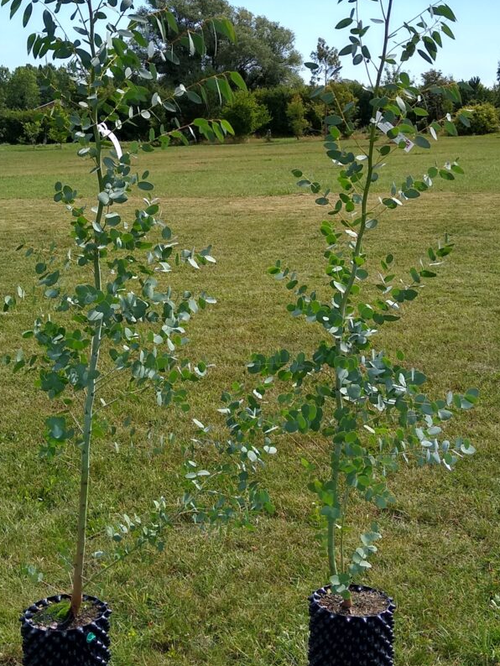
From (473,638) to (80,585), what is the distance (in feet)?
4.80

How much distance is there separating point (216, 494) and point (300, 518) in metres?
1.13

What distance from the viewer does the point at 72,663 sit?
2.93 meters

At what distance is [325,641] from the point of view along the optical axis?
296 centimetres

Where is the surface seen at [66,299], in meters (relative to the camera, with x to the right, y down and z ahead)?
(-0.58, -0.11, 2.73)

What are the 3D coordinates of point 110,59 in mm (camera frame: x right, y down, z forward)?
(-444, -871, 2677)

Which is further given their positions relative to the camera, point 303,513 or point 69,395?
point 69,395

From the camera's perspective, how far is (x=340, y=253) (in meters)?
3.03

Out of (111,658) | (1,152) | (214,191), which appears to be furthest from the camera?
(1,152)

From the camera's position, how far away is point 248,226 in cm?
1538

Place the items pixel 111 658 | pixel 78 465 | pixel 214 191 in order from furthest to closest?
pixel 214 191 > pixel 78 465 > pixel 111 658

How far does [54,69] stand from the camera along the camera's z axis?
2.81 m

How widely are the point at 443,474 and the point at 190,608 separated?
1851mm

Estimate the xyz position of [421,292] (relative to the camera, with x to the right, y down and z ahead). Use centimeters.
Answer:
(195, -47, 981)

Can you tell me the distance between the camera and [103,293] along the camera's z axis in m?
2.56

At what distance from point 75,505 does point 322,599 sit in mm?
1802

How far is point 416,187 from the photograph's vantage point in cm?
276

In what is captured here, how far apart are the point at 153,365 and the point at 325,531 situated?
5.81ft

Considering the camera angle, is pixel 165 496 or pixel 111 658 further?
pixel 165 496

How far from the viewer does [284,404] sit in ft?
10.4

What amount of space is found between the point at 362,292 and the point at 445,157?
1106 inches

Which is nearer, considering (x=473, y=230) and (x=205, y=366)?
(x=205, y=366)

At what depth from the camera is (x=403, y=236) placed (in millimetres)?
13793
